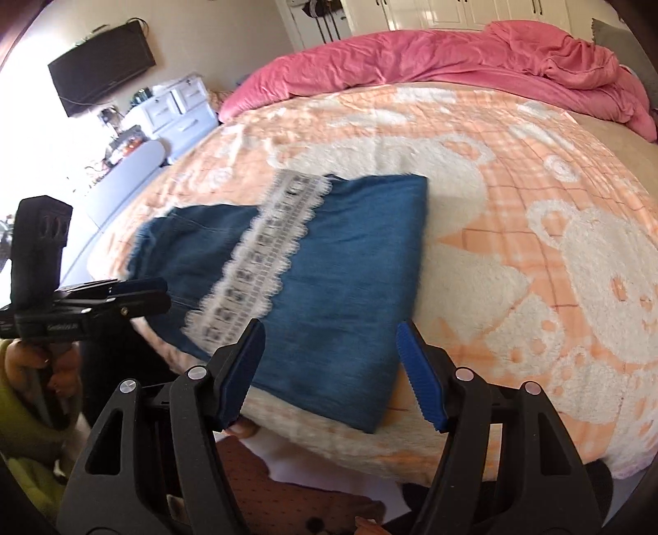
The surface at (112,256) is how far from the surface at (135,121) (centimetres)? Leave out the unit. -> 126.2
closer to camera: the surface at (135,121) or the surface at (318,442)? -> surface at (318,442)
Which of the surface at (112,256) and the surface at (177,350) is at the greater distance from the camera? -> surface at (112,256)
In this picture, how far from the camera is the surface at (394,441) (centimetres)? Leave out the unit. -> 13.0
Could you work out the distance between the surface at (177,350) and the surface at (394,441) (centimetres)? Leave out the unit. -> 23.0
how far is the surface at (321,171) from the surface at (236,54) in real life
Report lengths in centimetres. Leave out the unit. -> 252.8
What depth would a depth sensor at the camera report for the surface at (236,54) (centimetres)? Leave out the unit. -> 173.6
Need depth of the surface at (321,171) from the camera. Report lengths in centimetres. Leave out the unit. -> 34.6
